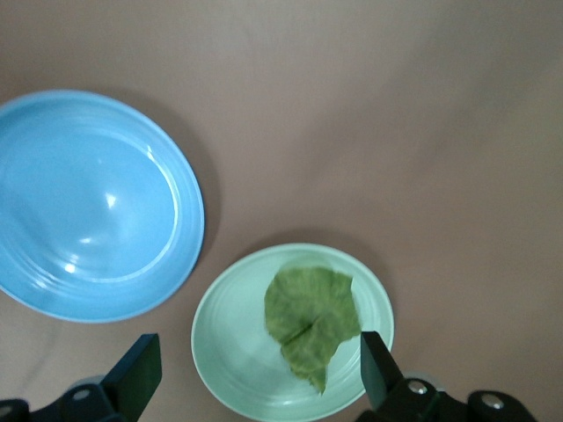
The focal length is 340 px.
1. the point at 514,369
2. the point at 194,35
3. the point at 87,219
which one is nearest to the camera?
the point at 194,35

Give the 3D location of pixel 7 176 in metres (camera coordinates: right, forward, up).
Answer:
(-0.230, 0.280, 0.030)

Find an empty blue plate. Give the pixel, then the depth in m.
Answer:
(89,211), 0.297 m

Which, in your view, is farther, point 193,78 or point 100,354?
point 100,354

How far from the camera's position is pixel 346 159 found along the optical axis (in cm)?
31.6

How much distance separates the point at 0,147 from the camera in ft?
0.89

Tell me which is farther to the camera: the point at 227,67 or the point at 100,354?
the point at 100,354

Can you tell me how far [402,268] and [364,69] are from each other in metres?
0.20

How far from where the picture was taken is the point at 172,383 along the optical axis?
364 mm

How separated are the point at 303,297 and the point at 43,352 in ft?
0.88

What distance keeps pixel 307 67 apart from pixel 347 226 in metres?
0.15

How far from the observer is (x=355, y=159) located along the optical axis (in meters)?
0.32

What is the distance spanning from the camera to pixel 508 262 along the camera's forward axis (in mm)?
361

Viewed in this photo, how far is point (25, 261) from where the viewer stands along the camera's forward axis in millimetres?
298

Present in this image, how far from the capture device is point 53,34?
26.8 centimetres

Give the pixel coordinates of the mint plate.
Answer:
(229, 360)

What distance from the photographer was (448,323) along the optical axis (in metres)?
0.37

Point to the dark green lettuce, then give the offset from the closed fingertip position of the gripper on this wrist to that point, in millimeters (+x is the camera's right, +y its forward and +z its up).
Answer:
[309, 322], offset (36, 173, -49)

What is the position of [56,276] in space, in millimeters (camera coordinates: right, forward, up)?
(-206, 307, -58)

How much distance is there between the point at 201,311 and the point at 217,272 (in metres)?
0.04
